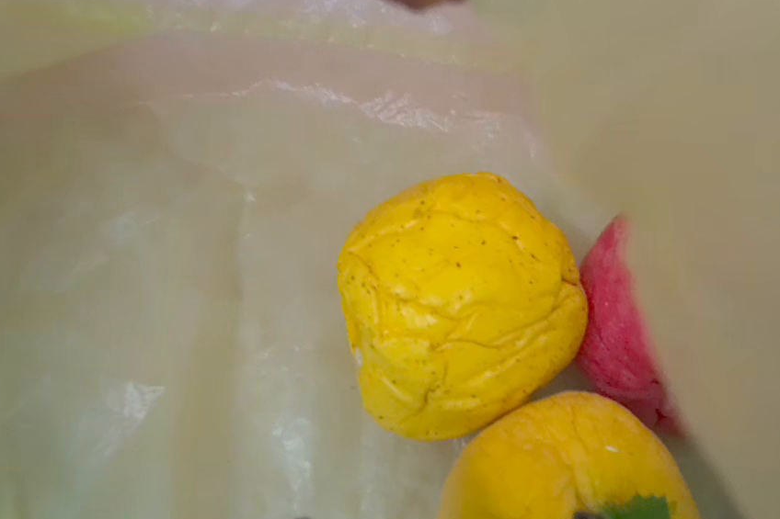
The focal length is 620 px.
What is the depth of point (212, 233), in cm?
22.1
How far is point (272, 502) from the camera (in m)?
0.19
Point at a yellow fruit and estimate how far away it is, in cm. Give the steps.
Pixel: (454, 267)
Opposite edges: (347, 332), (577, 275)
Size in pixels = √((577 - 347)² + (332 - 275)²) = 237 px
Actual size ≈ 6.4 cm
Distance from the camera = focal length · actual size / size in pixels = 620 · 6.4 / 237 = 16.7 cm
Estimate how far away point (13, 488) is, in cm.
17.8
